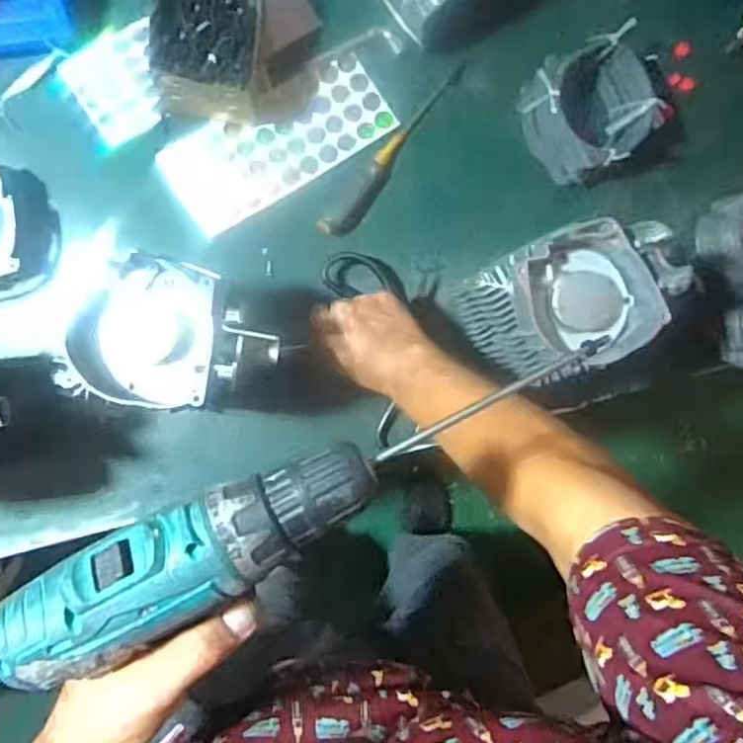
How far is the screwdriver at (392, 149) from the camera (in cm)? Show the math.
Edges: (466, 67), (328, 235)
True size across the view ~ 23.8 cm
Size in the image = sqrt((466 - 328)**2 + (235 - 67)**2) = 217 px
Focal length ~ 650 px
Distance = focal length * true size / size in the image = 650 * 23.8 / 217 = 71.3 cm
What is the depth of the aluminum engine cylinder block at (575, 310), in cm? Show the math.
Edges: (471, 343), (673, 233)
True size across the view ~ 22.4 cm
Size in the image = sqrt((673 - 471)**2 + (343 - 233)**2) = 230 px
Distance = focal length * true size / size in the image = 650 * 22.4 / 230 = 63.3 cm
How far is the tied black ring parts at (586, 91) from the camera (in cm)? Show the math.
Edges: (526, 145), (663, 77)
True size across the view ~ 17.0 cm
Size in the image = sqrt((663 - 526)**2 + (145 - 77)**2) = 153 px
Distance = focal length * true size / size in the image = 650 * 17.0 / 153 = 72.2 cm
